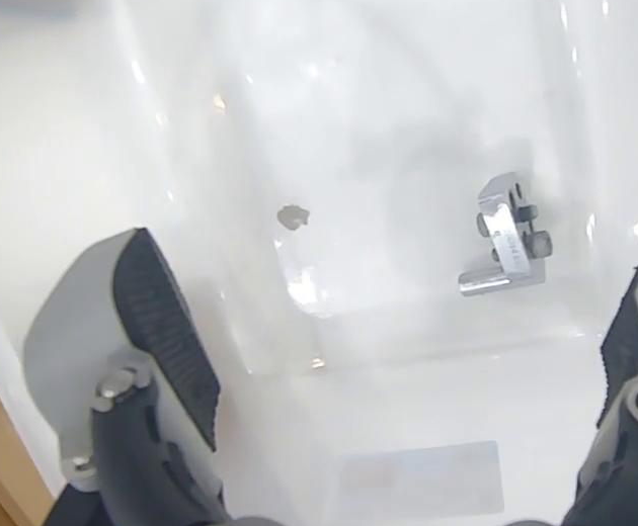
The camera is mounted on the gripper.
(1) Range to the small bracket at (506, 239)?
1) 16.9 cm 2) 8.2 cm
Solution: 1
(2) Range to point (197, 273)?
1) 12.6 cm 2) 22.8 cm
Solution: 2
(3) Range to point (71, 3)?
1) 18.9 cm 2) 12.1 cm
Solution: 1
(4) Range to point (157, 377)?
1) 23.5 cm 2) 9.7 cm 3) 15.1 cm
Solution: 2
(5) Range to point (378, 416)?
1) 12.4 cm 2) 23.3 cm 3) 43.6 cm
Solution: 2
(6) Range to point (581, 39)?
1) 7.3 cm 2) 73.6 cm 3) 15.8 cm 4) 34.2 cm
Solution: 3
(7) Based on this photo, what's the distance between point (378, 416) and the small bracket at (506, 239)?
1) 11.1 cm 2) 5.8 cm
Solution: 1
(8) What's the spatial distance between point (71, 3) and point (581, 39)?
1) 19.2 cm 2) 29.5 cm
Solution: 1
